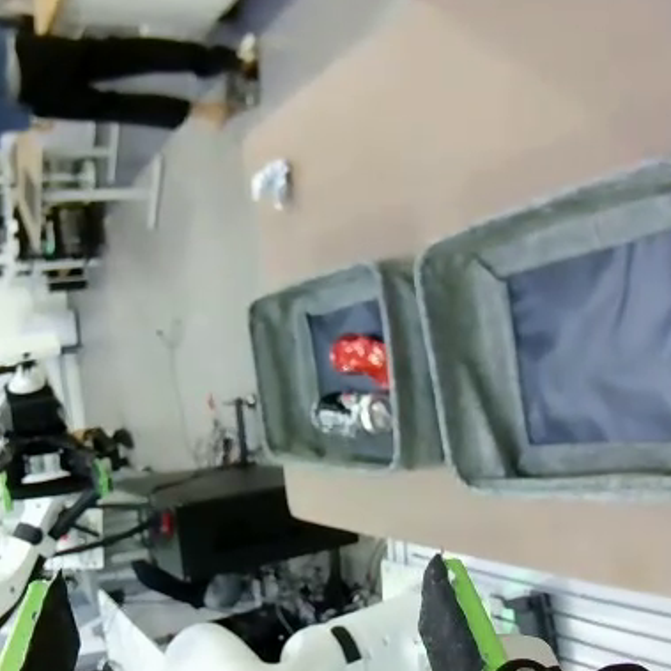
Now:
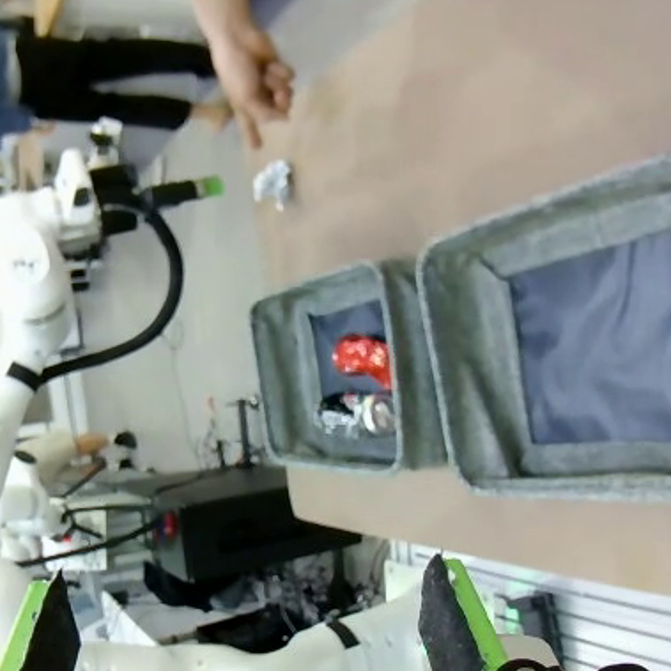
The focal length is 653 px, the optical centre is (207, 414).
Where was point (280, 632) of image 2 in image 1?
[276, 632]
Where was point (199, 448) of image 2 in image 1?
[196, 447]
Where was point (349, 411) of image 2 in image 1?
[346, 410]
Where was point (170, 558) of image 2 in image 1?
[167, 557]
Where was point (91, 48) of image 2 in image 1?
[90, 47]
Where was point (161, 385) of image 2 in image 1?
[159, 383]
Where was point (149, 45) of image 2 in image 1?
[148, 43]
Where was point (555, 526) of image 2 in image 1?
[551, 526]
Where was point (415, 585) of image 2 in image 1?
[413, 585]
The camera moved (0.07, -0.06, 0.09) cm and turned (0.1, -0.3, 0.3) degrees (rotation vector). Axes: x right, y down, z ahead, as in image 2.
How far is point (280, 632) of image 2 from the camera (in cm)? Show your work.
Match in image 1: (276, 632)
Lens distortion: too large to triangulate
Depth by eye ≈ 296.7 cm
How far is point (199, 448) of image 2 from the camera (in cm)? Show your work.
Match in image 1: (196, 447)
Lens distortion: small
Without the rotation = (196, 447) rotated by (-0.1, 0.3, -0.3) degrees = (200, 448)
Parallax in x = 200 - 199 = 1 px, too small to triangulate
Depth by eye ≈ 379.9 cm
